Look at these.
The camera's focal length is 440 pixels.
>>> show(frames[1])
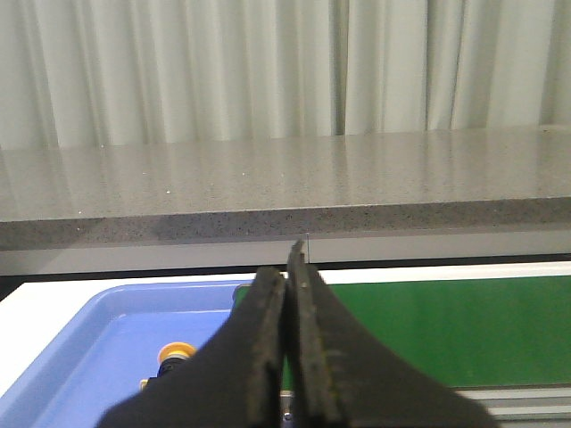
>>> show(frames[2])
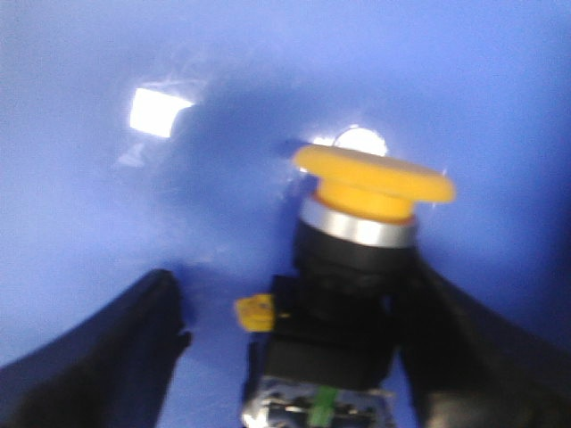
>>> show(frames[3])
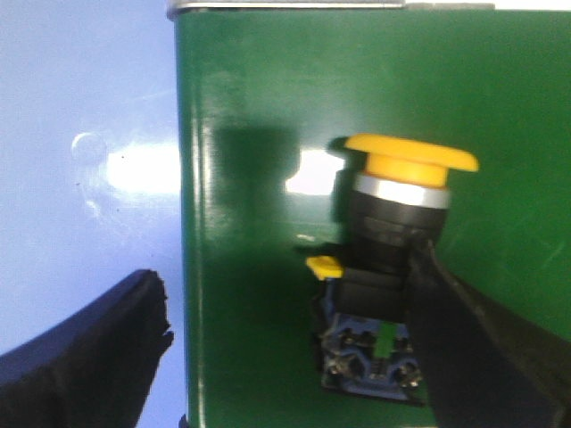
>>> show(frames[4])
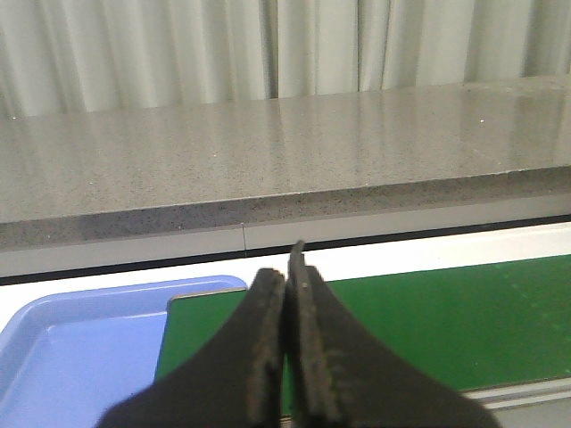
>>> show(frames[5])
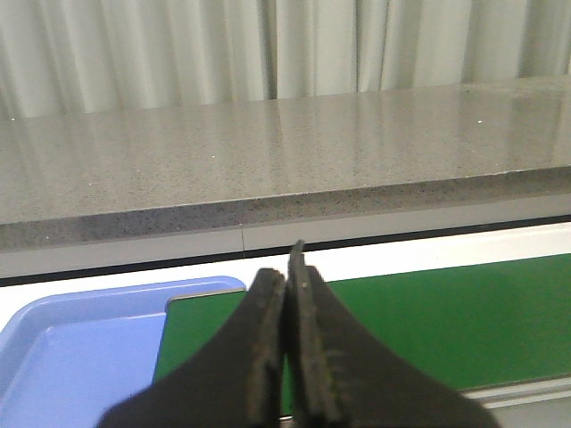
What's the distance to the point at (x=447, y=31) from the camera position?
1182 mm
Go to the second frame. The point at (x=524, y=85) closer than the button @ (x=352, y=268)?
no
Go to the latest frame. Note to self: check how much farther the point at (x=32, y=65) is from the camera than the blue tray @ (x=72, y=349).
622 mm
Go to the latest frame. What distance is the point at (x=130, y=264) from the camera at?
621 mm
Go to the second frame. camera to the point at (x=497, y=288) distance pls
132 mm
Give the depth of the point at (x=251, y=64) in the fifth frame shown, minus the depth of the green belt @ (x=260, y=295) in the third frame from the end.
999 mm
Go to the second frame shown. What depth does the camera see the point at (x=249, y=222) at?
124 mm
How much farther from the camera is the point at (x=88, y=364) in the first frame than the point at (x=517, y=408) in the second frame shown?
377 mm
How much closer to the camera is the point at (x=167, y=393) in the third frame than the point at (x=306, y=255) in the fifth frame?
413 mm
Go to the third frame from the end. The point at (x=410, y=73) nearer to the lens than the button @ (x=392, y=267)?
no
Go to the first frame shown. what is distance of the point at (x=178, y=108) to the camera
1217 mm
